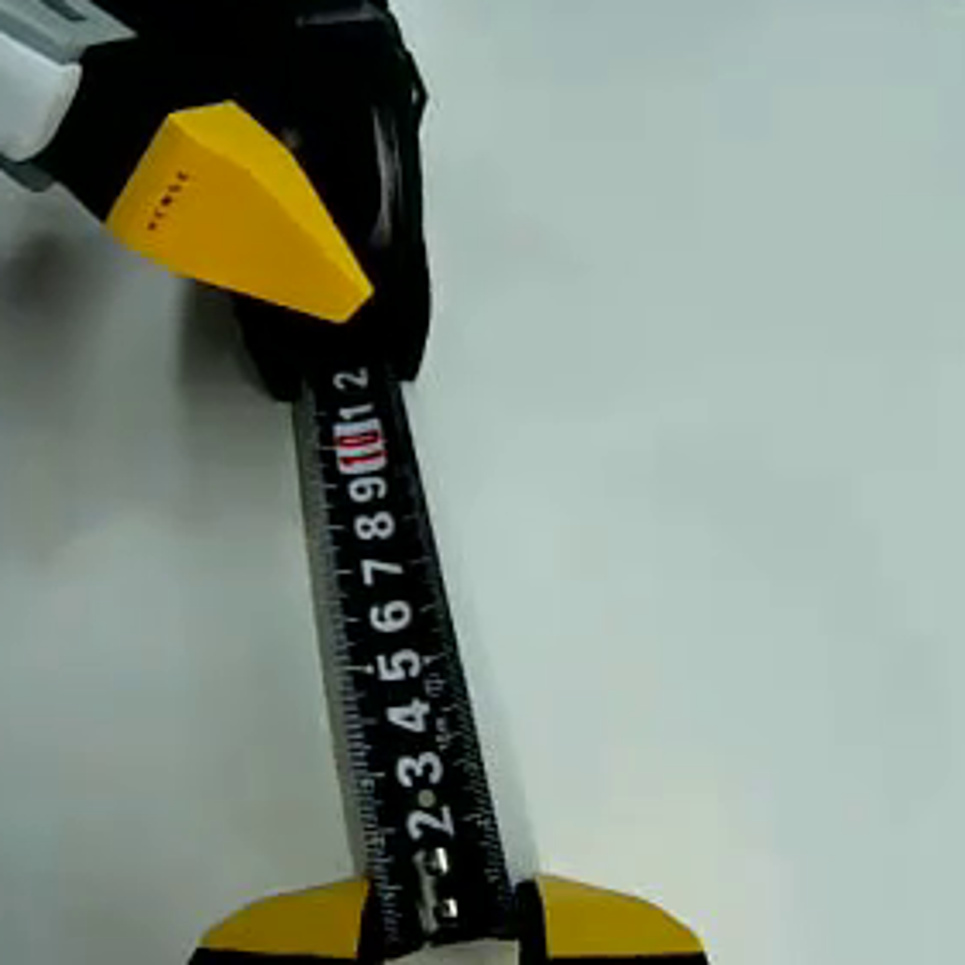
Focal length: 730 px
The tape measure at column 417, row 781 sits 11.3 cm from the camera.
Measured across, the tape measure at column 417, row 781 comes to 2.3 cm.
